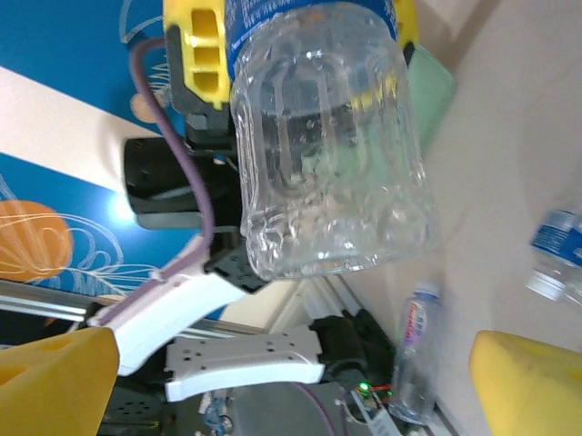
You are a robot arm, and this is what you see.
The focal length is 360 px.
Is the spot at pixel column 557, row 149 or is the spot at pixel column 344, row 27 the farther one from the camera? Answer in JSON.
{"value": "spot at pixel column 557, row 149"}

distance from camera to the spot at pixel column 124, row 197? Use millimeters. Answer in JSON.
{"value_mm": 623}

The spot at pixel column 45, row 268: more than 2000mm from the lens or not? Answer in JSON.
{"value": false}

